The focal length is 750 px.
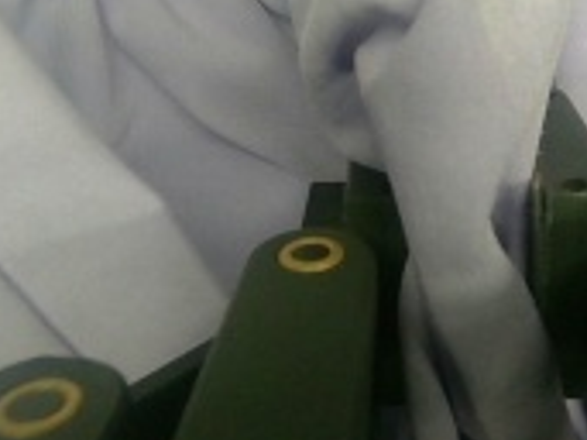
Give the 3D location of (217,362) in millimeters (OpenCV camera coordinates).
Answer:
(-6, 12, 65)

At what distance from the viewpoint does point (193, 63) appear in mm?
115

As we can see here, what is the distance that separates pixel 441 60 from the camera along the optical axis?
81 mm

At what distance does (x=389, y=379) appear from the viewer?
0.09 m

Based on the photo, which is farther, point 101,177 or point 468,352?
point 101,177

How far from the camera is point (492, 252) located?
0.08 meters

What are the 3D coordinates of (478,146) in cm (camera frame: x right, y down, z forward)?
(2.0, -0.8, 8.0)

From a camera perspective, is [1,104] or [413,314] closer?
[413,314]

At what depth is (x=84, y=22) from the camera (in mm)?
119

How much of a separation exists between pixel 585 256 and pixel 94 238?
6.9cm

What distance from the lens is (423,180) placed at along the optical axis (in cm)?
8.1

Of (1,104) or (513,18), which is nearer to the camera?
(513,18)

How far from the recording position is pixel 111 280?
0.365ft

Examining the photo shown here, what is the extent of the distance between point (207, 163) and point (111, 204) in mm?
15

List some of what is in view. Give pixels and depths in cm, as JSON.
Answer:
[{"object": "lavender cloth", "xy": [444, 173], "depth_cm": 8.0}]

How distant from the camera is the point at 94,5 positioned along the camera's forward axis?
11.9 cm

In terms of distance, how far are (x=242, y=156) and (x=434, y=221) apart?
0.136 feet

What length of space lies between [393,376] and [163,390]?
1.06 inches
